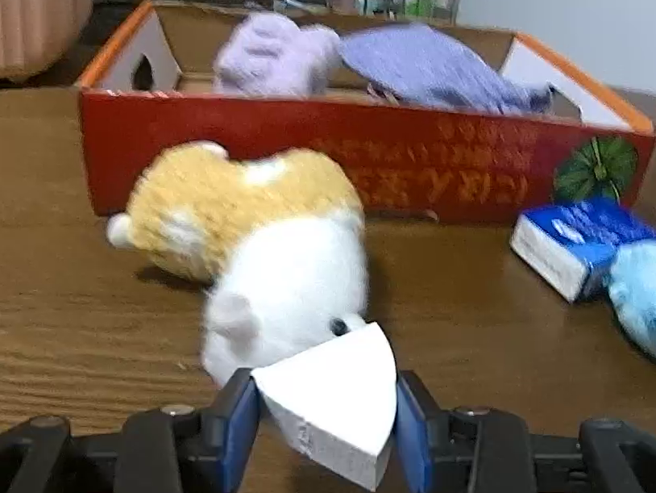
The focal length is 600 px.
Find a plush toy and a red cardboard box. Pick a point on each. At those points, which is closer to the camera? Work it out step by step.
Plush toy: at (276, 227), depth ~ 22.7 cm
Red cardboard box: at (446, 166), depth ~ 31.5 cm
Compare the depths: 22.7 < 31.5
Answer: plush toy
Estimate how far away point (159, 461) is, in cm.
8.4
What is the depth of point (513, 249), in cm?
32.4
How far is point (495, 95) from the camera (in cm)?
33.3
